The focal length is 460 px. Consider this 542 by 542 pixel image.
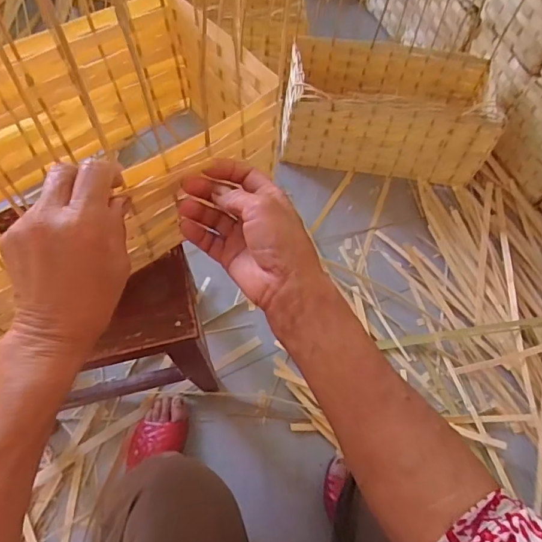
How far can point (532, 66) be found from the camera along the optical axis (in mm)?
950

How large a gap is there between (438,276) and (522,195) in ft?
1.00

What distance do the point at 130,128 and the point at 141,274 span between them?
0.684ft

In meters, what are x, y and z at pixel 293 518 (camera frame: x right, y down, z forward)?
(0.037, 0.413, 0.784)

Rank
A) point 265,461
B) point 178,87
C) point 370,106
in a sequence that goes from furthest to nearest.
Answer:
point 370,106, point 265,461, point 178,87

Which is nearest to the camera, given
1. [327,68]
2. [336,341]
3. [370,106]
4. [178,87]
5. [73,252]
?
[73,252]

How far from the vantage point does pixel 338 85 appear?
1.07 metres

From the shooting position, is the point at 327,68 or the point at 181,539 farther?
the point at 327,68

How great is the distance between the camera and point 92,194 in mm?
291

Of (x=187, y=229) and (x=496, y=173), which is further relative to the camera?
(x=496, y=173)

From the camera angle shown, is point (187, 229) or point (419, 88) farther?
point (419, 88)

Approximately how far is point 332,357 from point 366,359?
0.076 feet

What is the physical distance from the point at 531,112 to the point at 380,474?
965 millimetres

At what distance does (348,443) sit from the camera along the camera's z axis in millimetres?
318

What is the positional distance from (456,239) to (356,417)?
0.77 m

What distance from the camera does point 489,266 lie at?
96.0 cm

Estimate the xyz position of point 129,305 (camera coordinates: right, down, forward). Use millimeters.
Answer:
(-160, 38, 511)

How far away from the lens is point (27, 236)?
0.914 feet

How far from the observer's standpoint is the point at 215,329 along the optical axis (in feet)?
2.79

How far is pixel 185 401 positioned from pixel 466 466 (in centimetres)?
61.7

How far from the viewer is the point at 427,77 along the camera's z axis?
1039 millimetres

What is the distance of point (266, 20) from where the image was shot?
0.98 meters

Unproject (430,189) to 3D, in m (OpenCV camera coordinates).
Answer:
(0.366, -0.188, 1.052)
